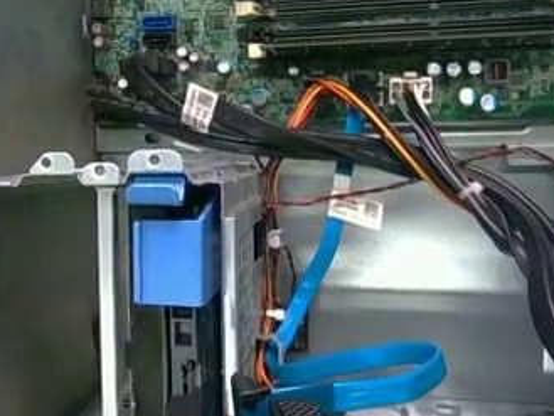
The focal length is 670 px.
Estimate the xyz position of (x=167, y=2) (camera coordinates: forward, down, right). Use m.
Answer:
(0.339, -0.107, -0.057)

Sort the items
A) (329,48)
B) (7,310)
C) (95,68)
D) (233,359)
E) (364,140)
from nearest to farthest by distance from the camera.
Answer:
(233,359)
(7,310)
(364,140)
(329,48)
(95,68)

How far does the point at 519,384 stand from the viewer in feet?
1.164

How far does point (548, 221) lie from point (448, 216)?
8.5cm

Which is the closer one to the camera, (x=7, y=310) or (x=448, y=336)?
(x=7, y=310)

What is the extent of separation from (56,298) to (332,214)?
0.438 ft

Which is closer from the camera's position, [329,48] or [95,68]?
[329,48]

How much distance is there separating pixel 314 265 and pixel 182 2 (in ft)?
0.502

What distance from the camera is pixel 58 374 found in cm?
30.4

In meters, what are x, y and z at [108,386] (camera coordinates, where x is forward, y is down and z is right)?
(0.214, 0.058, -0.054)

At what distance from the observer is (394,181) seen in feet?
0.975

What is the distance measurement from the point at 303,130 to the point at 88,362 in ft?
0.550

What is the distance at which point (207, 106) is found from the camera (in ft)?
0.879

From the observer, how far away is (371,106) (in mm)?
287

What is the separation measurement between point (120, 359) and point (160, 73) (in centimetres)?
15.4

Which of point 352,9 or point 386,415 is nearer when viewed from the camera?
point 352,9

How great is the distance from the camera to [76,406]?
324 mm

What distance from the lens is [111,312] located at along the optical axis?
21.1 cm

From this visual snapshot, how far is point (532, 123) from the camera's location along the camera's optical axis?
0.332 metres

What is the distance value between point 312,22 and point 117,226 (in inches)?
6.54

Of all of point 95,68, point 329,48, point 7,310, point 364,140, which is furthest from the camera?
point 95,68

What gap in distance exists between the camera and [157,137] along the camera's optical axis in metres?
0.356

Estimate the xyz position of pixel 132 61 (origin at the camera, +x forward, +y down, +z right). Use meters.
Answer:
(0.293, -0.066, -0.065)
